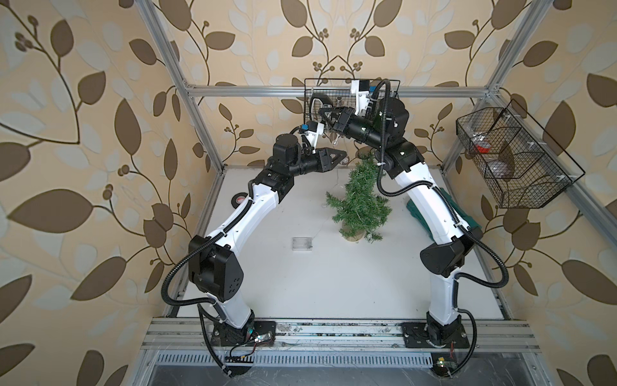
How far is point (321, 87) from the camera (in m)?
0.94
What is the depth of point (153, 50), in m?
0.79
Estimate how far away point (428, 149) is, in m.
1.19
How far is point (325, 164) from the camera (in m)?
0.66
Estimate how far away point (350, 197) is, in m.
0.73
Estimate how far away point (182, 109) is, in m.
0.95
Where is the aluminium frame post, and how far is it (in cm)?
(182, 88), 92.1 cm
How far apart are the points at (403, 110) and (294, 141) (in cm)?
26.1
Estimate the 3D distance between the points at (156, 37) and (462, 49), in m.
1.05
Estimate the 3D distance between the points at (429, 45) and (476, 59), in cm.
19.5
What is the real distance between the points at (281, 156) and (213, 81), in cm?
58.1
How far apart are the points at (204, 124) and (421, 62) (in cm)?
93.9
